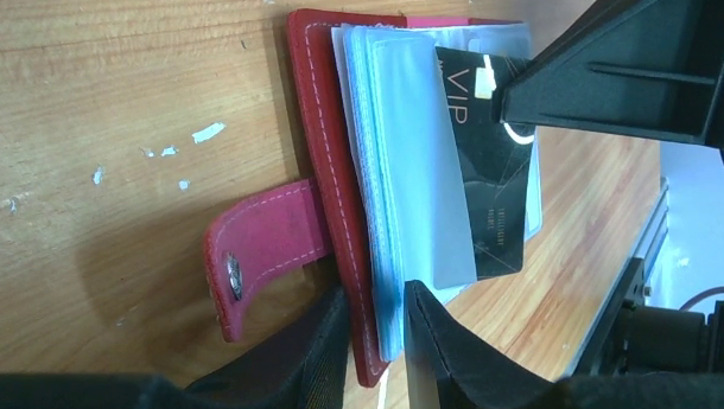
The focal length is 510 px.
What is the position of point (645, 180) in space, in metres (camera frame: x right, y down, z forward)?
(0.295, -0.024, 0.524)

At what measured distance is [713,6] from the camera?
7.45 inches

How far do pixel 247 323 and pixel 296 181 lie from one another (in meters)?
0.038

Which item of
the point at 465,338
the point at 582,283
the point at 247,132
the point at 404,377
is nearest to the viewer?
the point at 465,338

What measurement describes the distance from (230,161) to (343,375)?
2.58 inches

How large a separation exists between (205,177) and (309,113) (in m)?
0.032

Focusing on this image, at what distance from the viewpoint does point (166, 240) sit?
109mm

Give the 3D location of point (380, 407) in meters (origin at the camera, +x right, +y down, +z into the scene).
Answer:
(0.006, 0.069, 0.170)

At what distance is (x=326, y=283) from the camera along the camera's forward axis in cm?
14.7

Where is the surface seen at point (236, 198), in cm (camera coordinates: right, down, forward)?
(-3.0, -0.1, 12.2)

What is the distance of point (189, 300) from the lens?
11.3 centimetres

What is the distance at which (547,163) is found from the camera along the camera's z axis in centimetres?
28.8

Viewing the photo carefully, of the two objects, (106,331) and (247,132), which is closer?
(106,331)

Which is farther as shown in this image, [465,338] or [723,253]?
[723,253]

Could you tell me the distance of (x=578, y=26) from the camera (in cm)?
20.0

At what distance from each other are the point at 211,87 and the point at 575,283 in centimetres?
29.6

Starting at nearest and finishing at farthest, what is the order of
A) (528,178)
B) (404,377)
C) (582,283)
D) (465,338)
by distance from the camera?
(465,338) → (404,377) → (528,178) → (582,283)

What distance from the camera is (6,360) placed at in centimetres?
8.6

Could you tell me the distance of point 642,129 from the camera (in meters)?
0.197

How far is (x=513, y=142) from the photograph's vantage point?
200 millimetres

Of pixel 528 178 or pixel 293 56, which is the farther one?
pixel 528 178

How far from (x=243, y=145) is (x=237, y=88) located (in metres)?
0.013

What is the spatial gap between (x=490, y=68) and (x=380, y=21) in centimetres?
5.1
